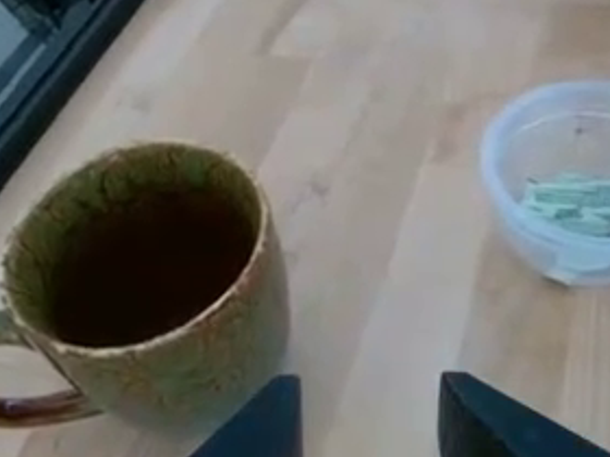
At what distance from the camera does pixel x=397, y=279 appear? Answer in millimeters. 363mm
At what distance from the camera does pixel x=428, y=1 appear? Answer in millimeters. 507mm
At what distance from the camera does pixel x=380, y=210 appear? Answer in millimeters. 393mm
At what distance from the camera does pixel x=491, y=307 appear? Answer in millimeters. 344mm
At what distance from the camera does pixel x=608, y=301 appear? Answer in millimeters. 338mm
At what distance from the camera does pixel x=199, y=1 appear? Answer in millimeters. 545mm
